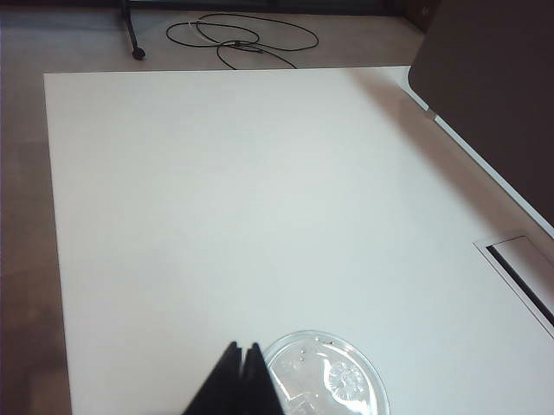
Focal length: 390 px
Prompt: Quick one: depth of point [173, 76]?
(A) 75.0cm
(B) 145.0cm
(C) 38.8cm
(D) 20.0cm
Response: (A)

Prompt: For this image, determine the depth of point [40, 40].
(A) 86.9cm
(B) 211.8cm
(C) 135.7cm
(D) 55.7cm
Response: (B)

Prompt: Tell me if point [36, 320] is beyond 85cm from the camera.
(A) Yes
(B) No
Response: (A)

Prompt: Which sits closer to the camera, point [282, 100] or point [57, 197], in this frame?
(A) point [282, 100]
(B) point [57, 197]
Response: (B)

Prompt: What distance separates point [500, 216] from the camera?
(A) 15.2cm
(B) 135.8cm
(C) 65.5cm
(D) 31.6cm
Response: (C)

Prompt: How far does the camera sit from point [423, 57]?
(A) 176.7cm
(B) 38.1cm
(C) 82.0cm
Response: (C)

